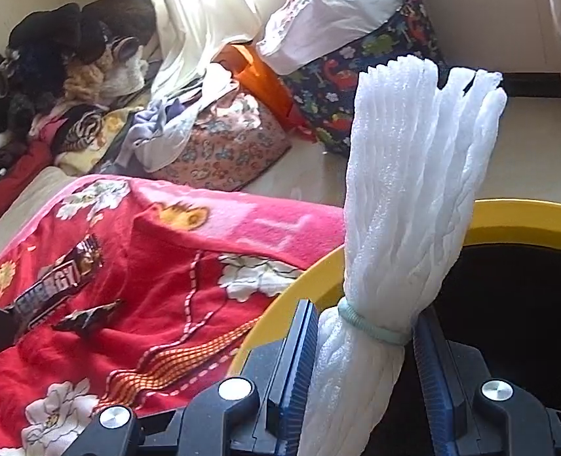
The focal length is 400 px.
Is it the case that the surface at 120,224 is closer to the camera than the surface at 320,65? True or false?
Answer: true
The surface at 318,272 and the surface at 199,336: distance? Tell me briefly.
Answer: Looks like 0.117 meters.
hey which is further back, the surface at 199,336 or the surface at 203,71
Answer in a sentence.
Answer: The farther one is the surface at 203,71.
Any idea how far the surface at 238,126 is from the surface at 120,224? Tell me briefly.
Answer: Looks like 1.046 meters.
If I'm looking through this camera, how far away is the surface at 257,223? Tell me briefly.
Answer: About 0.380 meters from the camera.
